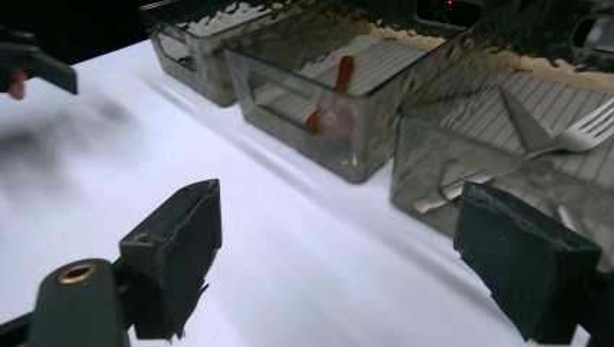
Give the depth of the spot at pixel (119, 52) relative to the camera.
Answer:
about 0.490 m
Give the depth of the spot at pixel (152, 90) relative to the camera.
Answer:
about 0.382 m
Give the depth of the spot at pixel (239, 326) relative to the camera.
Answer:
about 0.170 m
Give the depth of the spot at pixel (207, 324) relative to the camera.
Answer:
about 0.172 m
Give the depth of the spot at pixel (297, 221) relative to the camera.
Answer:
about 0.215 m
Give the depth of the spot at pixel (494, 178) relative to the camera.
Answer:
about 0.155 m
